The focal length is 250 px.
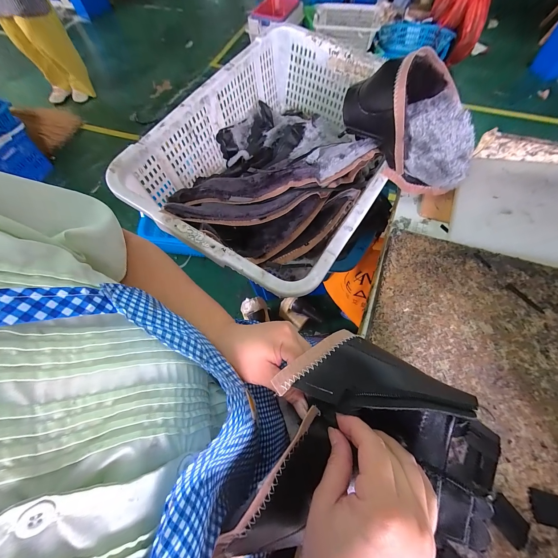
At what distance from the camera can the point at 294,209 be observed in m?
0.451

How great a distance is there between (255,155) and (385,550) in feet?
2.053

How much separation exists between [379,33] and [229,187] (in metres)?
2.476

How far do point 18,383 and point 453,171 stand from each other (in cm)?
59.4

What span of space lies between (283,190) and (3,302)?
1.335 ft

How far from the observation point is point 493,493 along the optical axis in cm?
25.9

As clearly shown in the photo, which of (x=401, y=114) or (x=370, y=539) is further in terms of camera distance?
(x=401, y=114)

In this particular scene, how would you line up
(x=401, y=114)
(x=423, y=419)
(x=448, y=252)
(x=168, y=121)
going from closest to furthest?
(x=423, y=419)
(x=401, y=114)
(x=448, y=252)
(x=168, y=121)

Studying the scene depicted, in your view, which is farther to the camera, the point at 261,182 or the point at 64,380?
the point at 261,182

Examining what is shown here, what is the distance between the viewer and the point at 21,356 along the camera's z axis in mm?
131

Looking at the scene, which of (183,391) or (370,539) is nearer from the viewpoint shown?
(370,539)

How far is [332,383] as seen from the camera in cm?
21.6

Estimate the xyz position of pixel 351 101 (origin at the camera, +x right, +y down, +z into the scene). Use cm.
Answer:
(13.1, -32.0, 44.5)

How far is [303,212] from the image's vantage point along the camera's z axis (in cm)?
46.0

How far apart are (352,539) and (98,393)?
0.167m

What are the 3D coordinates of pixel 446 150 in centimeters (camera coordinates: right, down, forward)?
(29.7, -22.7, 43.7)

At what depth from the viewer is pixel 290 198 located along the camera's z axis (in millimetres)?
450

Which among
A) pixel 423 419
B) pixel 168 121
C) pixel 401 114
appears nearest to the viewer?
pixel 423 419

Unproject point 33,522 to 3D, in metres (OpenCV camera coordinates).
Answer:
(-0.110, 0.109, 0.110)

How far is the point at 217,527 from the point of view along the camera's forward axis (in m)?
0.182

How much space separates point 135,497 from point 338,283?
2.563 ft

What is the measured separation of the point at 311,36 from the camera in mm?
552

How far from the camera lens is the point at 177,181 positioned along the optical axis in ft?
1.717
